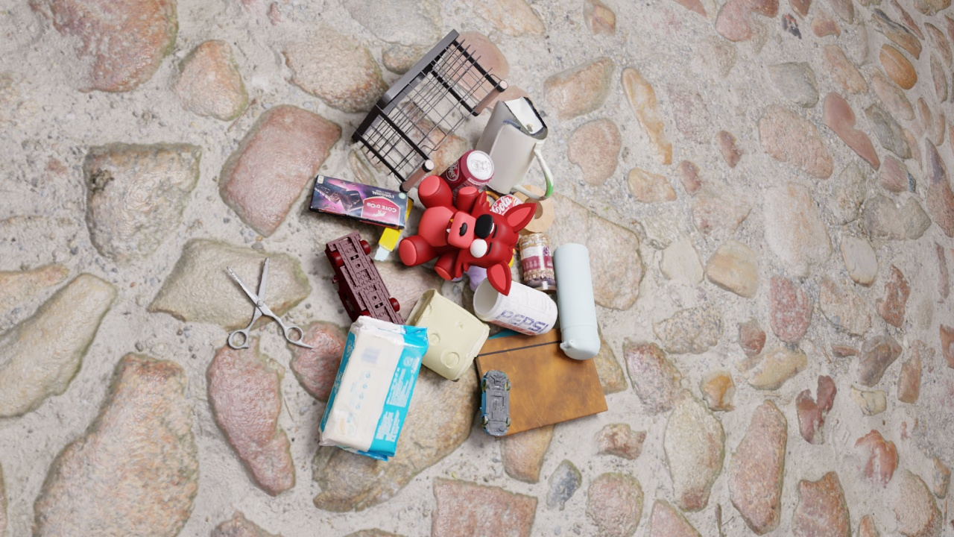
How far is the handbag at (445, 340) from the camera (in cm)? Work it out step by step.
Edge pixels: (410, 312), (477, 355)
Actual size ~ 12.8 cm
Size in the image = sqrt((477 - 410)**2 + (355 - 312)**2) = 80 px
Focal length ~ 680 px
Distance from the camera = focal length * actual size / size in the image = 680 * 12.8 / 80 = 108.8 cm
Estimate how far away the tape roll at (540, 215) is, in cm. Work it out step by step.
Edge pixels: (534, 185), (534, 233)
Actual size ~ 8.8 cm
Size in the image = 233 - 185 = 48 px
Distance from the camera = focal length * actual size / size in the image = 680 * 8.8 / 48 = 124.7 cm
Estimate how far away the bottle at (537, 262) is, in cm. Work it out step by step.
Edge pixels: (532, 233), (540, 291)
Actual size ~ 10.5 cm
Size in the image = sqrt((540 - 532)**2 + (291 - 233)**2) = 59 px
Distance from the camera = focal length * actual size / size in the image = 680 * 10.5 / 59 = 121.0 cm
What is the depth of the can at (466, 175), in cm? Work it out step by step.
Edge pixels: (452, 194), (492, 159)
Actual size ~ 9.1 cm
Size in the image = sqrt((492 - 452)**2 + (194 - 159)**2) = 53 px
Distance from the camera = focal length * actual size / size in the image = 680 * 9.1 / 53 = 116.8 cm
